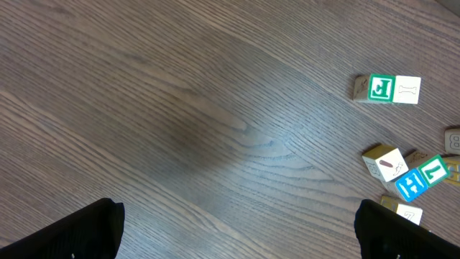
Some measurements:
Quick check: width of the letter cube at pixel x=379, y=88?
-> 0.03 metres
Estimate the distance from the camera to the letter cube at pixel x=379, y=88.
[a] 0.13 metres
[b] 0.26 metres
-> b
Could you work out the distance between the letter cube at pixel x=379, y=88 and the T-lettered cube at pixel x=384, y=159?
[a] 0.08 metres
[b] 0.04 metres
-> a
